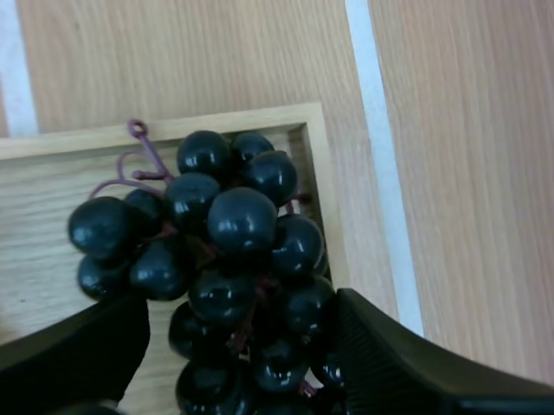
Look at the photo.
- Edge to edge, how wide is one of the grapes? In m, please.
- ~0.020 meters
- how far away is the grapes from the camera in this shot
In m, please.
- ~0.092 meters
